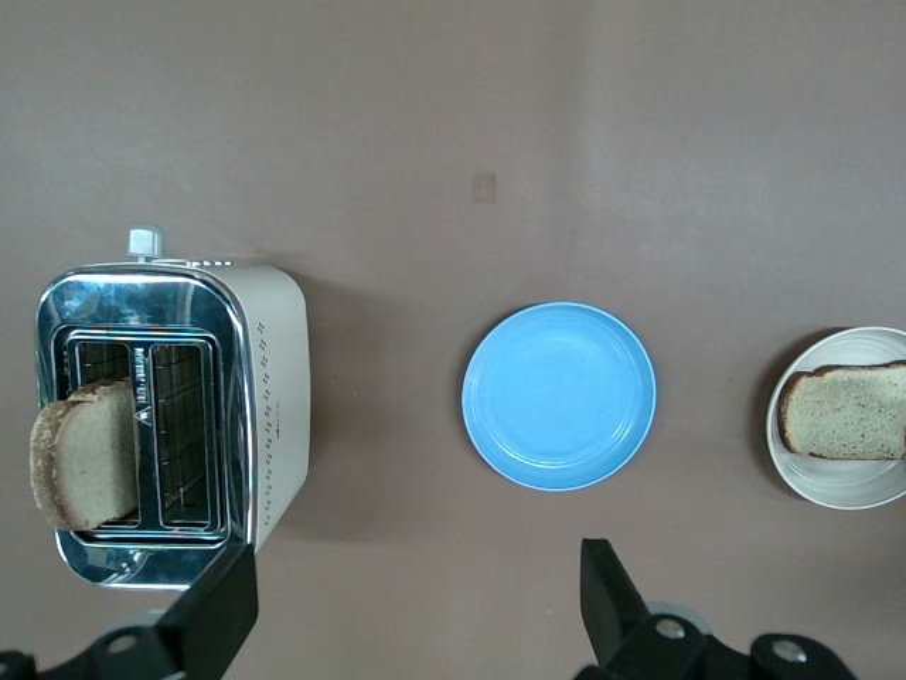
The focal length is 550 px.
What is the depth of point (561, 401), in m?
0.576
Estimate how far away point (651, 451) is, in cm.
59.4
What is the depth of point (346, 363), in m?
0.574
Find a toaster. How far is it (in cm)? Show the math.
Position in the image: (205, 339)
Edges: (172, 261), (172, 588)
Size in the image = 588 − 261 = 327 px
Physical size ≈ 24.7 cm
Depth = focal length × physical size / size in the image = 550 × 24.7 / 327 = 41.5 cm
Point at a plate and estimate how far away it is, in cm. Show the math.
Position in the image: (558, 386)
Edges: (462, 396), (654, 396)
Size in the image = 654 − 462 = 192 px
Physical size ≈ 19.8 cm
Depth = focal length × physical size / size in the image = 550 × 19.8 / 192 = 56.7 cm
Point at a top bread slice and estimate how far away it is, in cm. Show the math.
Position in the image: (841, 411)
Edges: (842, 366), (842, 459)
Size in the image = 459 − 366 = 93 px
Physical size ≈ 10.0 cm
Depth = focal length × physical size / size in the image = 550 × 10.0 / 93 = 59.1 cm
